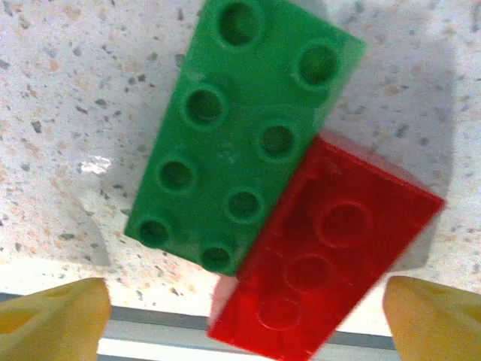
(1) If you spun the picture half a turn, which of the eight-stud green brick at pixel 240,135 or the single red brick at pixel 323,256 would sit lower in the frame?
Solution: the eight-stud green brick
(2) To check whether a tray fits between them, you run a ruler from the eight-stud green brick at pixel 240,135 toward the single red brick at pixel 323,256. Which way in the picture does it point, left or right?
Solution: right
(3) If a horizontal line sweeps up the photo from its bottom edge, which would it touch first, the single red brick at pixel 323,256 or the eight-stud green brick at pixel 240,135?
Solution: the single red brick
